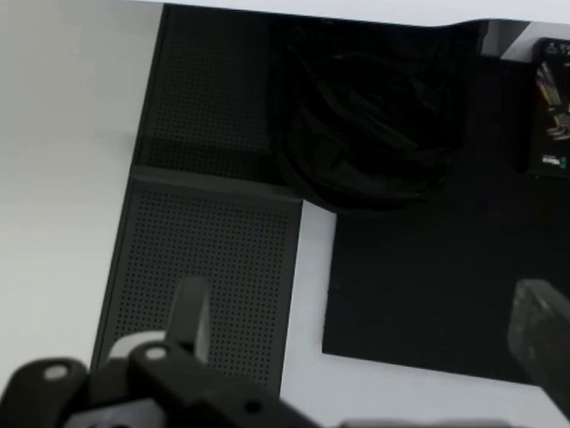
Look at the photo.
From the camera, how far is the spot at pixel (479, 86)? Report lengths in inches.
43.1in
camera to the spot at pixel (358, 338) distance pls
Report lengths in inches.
38.1in
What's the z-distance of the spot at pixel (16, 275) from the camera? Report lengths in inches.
37.9in
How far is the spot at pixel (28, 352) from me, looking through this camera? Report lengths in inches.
36.9in
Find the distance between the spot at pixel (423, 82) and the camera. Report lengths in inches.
38.1in
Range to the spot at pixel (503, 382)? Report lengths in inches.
38.2in
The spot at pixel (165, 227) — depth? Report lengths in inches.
39.0in
